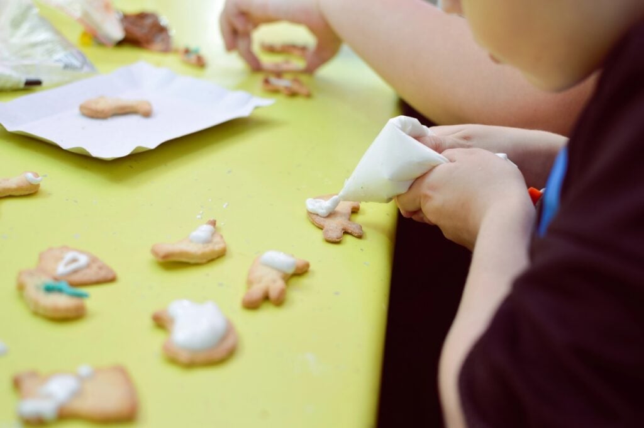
camera range to the green icing decoration: 60.9 cm
measured depth of the gingerbread cookie located at (x=77, y=395): 53.6 cm
camera range to the white icing swirl on cookie located at (x=50, y=398): 53.0 cm
camera range to the cookie with white icing located at (x=196, y=332): 57.6 cm
range the green icing decoration located at (x=63, y=289) to the gingerbread cookie located at (x=77, y=395): 9.7 cm
deeper of the point at (x=97, y=311) and the point at (x=482, y=163): the point at (x=482, y=163)
